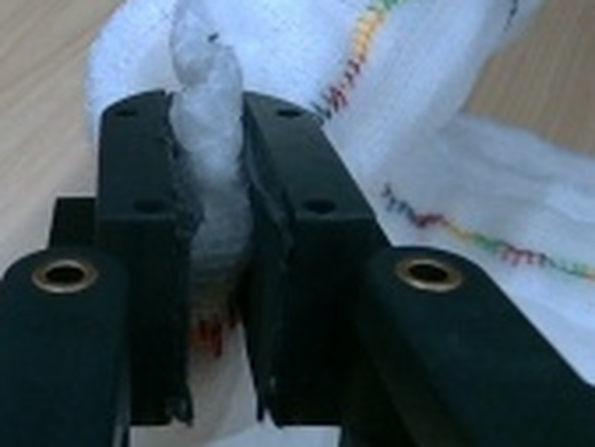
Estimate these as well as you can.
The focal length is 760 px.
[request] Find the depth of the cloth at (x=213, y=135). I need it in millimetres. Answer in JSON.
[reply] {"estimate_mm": 96}
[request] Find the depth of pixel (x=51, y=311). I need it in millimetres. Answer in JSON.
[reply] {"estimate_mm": 67}
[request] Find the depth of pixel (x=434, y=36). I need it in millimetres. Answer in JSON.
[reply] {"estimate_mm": 140}
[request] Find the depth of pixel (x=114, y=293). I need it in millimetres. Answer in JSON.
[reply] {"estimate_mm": 70}
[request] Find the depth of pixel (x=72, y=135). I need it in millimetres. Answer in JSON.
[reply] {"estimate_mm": 215}
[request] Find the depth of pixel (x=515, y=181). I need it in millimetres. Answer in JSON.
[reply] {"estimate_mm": 227}
